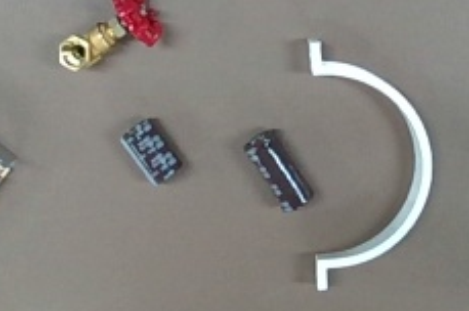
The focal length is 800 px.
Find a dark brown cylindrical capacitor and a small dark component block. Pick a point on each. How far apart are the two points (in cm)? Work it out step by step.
Dark brown cylindrical capacitor: at (277, 168), depth ≈ 61.2 cm
Small dark component block: at (152, 150), depth ≈ 61.6 cm
Offset in the image plane ≈ 9.7 cm
Depth offset = 61.6 − 61.2 = 0.4 cm
Distance = √(offset in the image plane² + depth offset²) = √(9.7² + 0.4²) = 9.7 cm
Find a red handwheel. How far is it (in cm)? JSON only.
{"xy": [148, 27], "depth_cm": 58.8}
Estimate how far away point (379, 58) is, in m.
0.625
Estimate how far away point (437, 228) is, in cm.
64.4
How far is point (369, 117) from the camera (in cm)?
63.2
